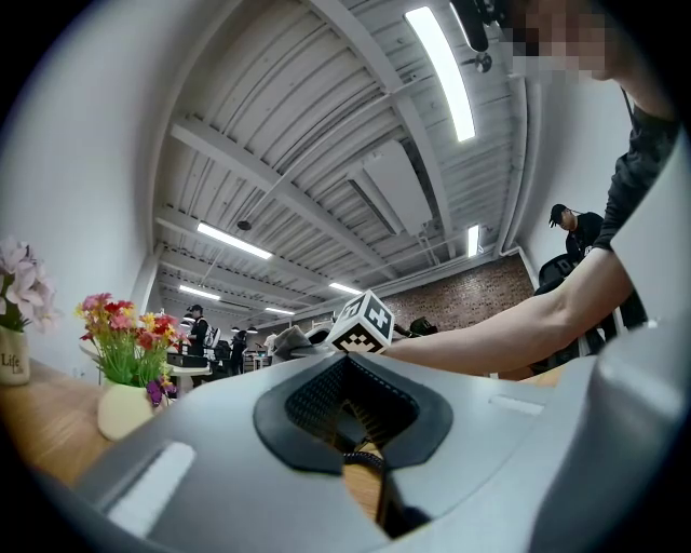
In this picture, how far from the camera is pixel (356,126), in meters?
1.505

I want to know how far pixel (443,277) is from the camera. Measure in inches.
156.4

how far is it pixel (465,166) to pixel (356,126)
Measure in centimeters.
167.0

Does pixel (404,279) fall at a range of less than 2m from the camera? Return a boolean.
False

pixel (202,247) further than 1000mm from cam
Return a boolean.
True

